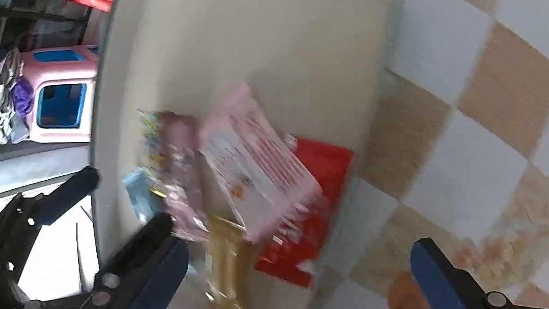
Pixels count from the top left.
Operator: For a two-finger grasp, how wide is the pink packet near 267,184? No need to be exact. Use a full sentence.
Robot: The breadth of the pink packet near 267,184 is about 5 cm.
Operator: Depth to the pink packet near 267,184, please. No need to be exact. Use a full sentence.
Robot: Relative to the camera, the pink packet near 267,184 sits at a depth of 16 cm.
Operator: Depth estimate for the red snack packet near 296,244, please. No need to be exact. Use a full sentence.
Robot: The red snack packet near 296,244 is at a depth of 16 cm.
